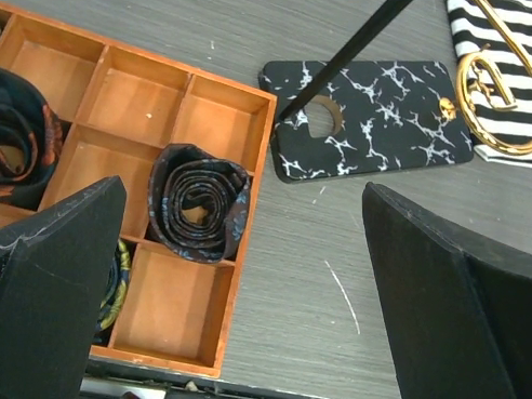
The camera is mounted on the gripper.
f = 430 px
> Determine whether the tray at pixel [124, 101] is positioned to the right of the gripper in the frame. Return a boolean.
False
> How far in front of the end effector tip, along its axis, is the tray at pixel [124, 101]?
Roughly 9 inches.
